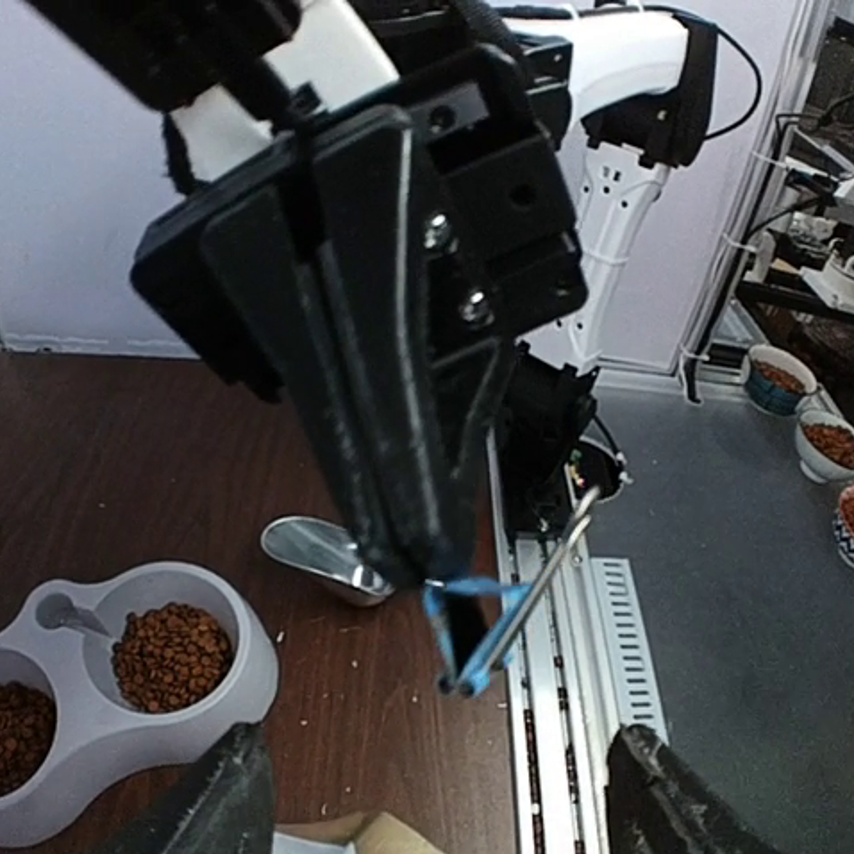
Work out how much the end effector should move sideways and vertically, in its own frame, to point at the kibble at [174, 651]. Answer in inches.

Left 7.7 inches, down 8.5 inches.

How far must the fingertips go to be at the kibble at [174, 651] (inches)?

Around 14.8 inches.

